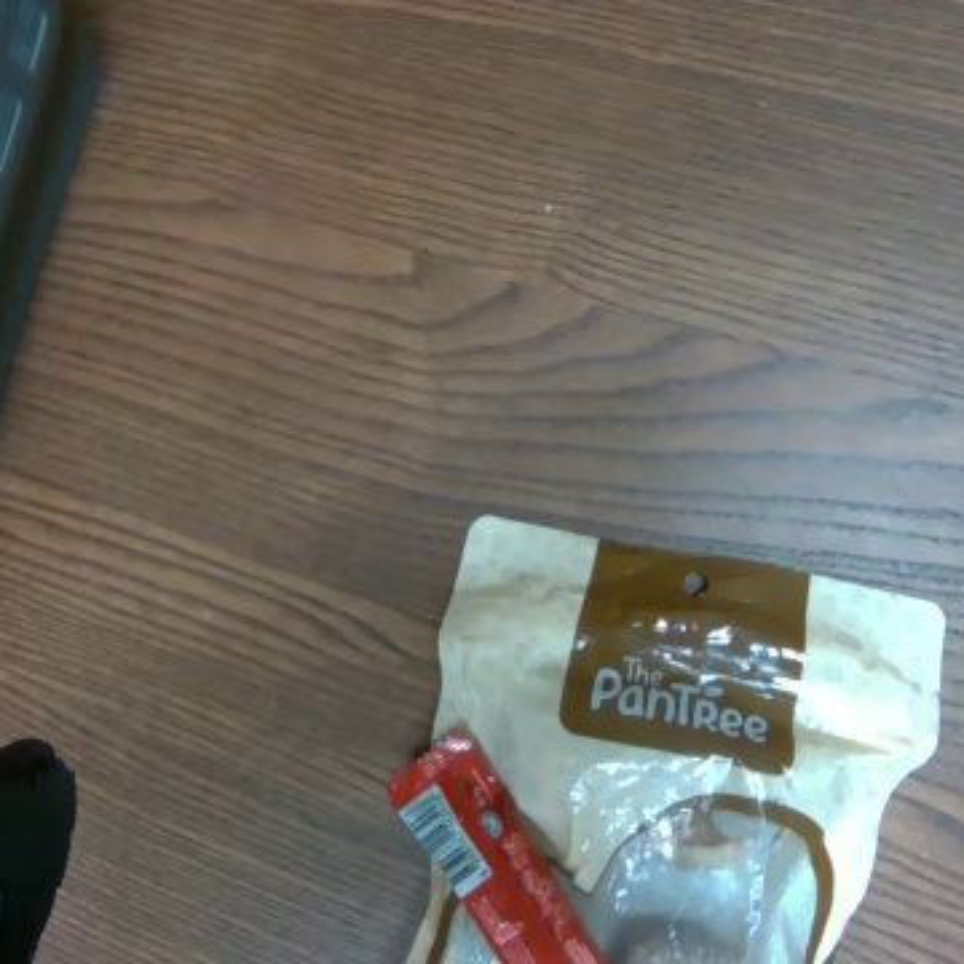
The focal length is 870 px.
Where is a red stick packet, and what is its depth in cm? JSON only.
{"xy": [451, 799], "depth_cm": 27.8}
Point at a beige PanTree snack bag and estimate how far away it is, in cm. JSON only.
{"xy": [689, 694], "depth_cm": 27.6}
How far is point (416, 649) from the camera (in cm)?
30.1
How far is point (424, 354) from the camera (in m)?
0.310
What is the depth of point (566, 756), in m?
0.276
